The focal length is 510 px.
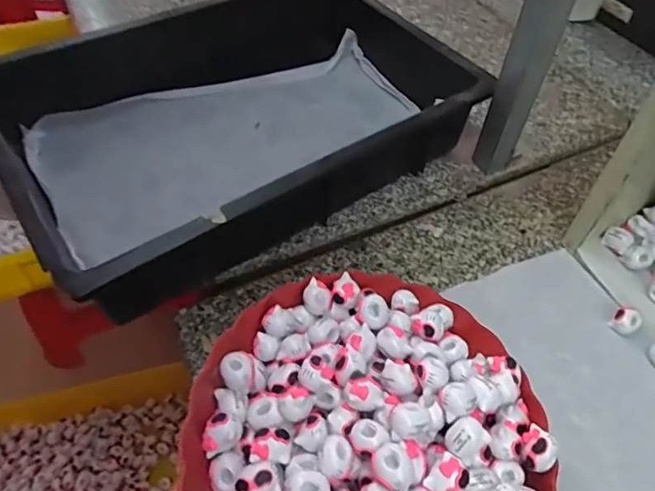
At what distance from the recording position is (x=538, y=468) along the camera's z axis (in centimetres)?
33.1

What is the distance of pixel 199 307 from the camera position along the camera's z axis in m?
0.457

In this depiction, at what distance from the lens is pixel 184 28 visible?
0.592 meters

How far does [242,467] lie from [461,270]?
274 millimetres

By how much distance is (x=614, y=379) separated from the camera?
1.398 feet

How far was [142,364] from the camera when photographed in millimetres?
1252

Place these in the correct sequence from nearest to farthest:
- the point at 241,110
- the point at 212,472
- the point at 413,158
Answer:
the point at 212,472 < the point at 413,158 < the point at 241,110

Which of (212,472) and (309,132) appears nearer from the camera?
(212,472)

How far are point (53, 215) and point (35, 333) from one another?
0.750 metres

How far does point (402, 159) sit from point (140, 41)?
30.6 centimetres

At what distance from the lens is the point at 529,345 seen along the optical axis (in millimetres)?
447

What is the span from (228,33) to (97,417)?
82.3 centimetres

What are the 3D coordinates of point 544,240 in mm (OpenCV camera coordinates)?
(224, -5, 517)

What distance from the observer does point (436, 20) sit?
0.766 metres

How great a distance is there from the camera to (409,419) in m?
0.317

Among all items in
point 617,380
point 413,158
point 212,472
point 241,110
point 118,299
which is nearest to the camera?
point 212,472

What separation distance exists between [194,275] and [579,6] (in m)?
0.721

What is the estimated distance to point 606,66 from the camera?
2.328 ft

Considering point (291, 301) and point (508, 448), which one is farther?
point (291, 301)

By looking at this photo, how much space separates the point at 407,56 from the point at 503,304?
33.1 cm

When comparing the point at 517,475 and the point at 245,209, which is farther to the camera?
the point at 245,209

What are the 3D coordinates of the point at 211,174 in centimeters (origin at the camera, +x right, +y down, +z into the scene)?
(-12.6, -7.8, 55.8)

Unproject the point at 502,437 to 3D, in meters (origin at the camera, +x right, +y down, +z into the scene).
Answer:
(0.115, 0.125, 0.333)
